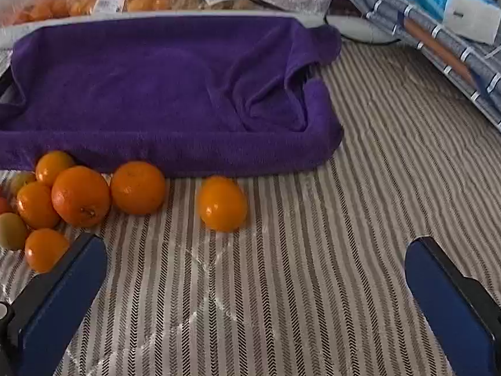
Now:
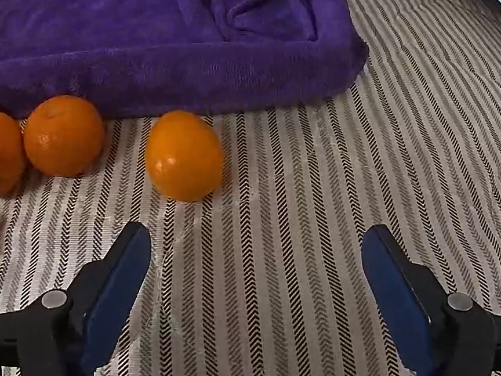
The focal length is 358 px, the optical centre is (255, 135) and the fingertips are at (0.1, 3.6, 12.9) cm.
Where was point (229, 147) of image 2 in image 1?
[248, 197]
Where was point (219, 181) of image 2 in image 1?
[243, 219]
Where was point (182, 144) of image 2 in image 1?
[222, 196]
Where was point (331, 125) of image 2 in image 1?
[315, 185]
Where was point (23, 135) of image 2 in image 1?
[110, 186]
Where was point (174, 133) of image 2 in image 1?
[217, 189]
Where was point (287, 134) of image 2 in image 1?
[285, 190]
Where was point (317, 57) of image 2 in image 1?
[306, 144]
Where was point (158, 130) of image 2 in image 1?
[205, 187]
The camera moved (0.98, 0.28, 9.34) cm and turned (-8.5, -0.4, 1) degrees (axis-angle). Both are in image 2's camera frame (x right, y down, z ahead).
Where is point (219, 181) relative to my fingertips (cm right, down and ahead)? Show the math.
In image 1: (243, 219)
Lens distortion: small
With the camera's turn undone = (243, 219) rotated by (8.5, 0.4, -1) degrees = (247, 165)
Disparity in x = 247 - 219 = 28 px
Pixels from centre = 247 - 255 = -8 px
Depth = (focal length * move right - pixels from centre * move ahead) / disparity = (358 * 0.98 - (-8) * 9.34) / 28 = (350.84 - (-74.72)) / 28 = 425.56 / 28 = 15.2 cm
Right of the camera = (x - centre x) * depth / focal length = (219 - 255) * 15.2 / 358 = -1.5 cm
Down from the camera = (y - centre y) * depth / focal length = (181 - 135) * 15.2 / 358 = 2.0 cm
Offset = (right, down, depth) - fingertips = (-1.5, 2.0, 15.2) - (0.1, 3.6, 12.9) = (-1.6, -1.6, 2.3) cm
Is that point where the fingertips would close? no
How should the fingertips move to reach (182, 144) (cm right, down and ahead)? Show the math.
In image 1: (222, 196)
Lens distortion: small
With the camera's turn undone = (222, 196) rotated by (8.5, 0.4, -1) degrees = (226, 143)
Disparity in x = 226 - 182 = 44 px
Pixels from centre = 226 - 255 = -29 px
Depth = (focal length * move right - pixels from centre * move ahead) / disparity = (358 * 0.98 - (-29) * 9.34) / 44 = (350.84 - (-270.86)) / 44 = 621.7 / 44 = 14.1 cm
Right of the camera = (x - centre x) * depth / focal length = (182 - 255) * 14.1 / 358 = -2.9 cm
Down from the camera = (y - centre y) * depth / focal length = (144 - 135) * 14.1 / 358 = 0.4 cm
Offset = (right, down, depth) - fingertips = (-2.9, 0.4, 14.1) - (0.1, 3.6, 12.9) = (-3.0, -3.2, 1.2) cm
Is that point where the fingertips would close? no
